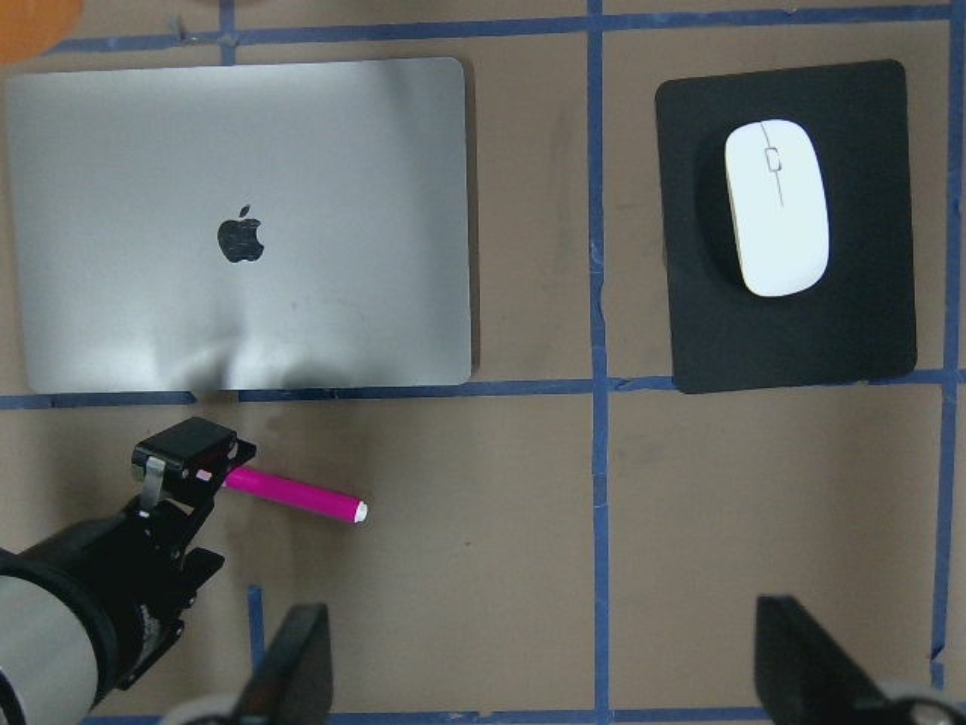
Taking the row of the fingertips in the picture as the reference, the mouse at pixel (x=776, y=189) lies above it.
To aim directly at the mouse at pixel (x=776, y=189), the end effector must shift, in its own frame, up.
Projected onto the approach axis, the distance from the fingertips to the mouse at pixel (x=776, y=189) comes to 30cm.
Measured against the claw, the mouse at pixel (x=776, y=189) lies right.
